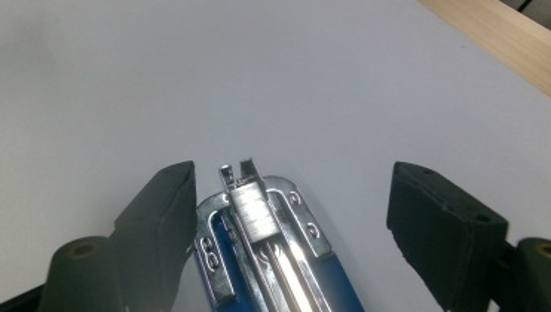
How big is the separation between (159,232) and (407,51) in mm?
228

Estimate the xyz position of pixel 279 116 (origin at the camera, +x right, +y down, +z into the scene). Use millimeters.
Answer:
(3, -24, 201)

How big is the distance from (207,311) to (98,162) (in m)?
0.106

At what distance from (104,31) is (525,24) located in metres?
0.359

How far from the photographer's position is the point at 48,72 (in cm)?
22.9

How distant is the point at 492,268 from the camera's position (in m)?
0.068

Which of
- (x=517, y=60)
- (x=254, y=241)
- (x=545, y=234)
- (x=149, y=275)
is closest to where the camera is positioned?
(x=149, y=275)

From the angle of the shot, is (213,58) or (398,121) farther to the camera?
(213,58)

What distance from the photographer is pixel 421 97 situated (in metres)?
0.210

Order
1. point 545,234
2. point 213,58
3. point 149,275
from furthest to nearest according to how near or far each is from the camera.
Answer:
point 213,58 > point 545,234 > point 149,275

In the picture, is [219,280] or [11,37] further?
[11,37]

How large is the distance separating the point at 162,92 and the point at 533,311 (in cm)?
21.1

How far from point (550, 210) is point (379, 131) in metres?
0.090

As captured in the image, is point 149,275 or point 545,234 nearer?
point 149,275

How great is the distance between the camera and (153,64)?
0.232 m

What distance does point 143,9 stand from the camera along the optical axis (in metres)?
0.276

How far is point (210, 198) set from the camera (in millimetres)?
148

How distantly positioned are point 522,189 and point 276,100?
0.143 meters

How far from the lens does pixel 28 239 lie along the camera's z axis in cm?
15.4

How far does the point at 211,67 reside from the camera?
0.751 feet

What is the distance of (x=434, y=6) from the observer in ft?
1.009

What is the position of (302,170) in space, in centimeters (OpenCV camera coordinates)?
(1.4, 0.8, 17.8)

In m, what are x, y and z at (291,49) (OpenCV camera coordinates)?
(0.012, -0.078, 0.240)
